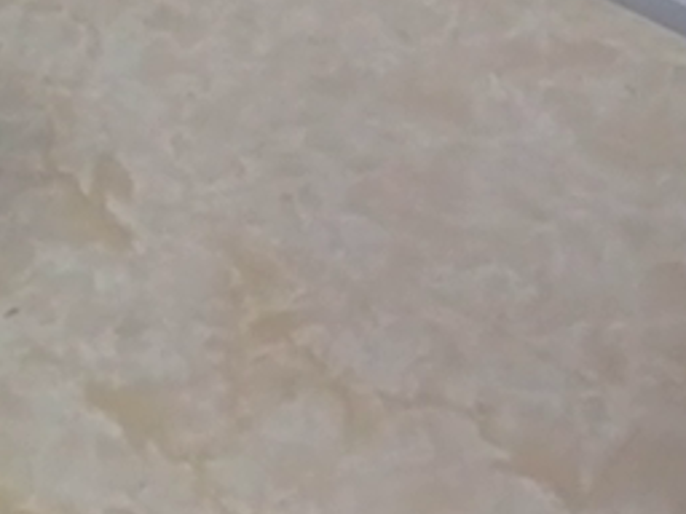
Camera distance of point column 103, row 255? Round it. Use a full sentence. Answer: Point column 103, row 255 has a depth from the camera of 51 cm.
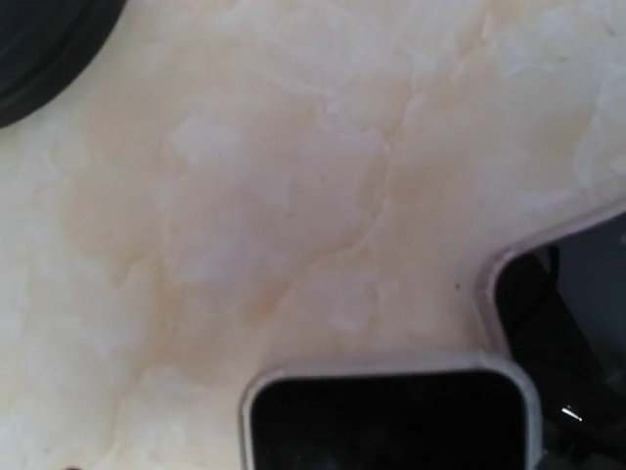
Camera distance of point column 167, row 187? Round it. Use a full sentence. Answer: Point column 167, row 187 has a depth from the camera of 14 cm.
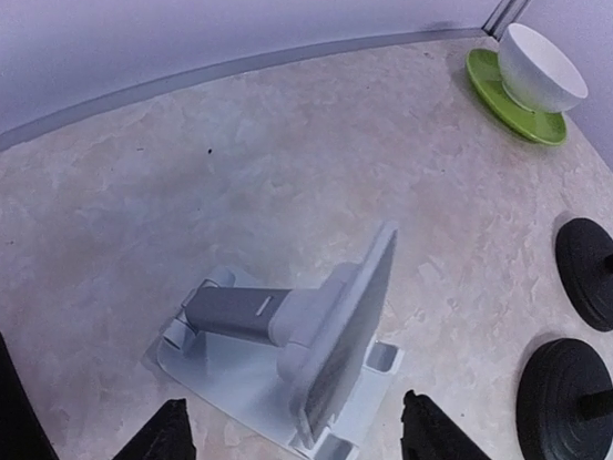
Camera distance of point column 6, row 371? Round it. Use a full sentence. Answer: Point column 6, row 371 has a depth from the camera of 14 cm.
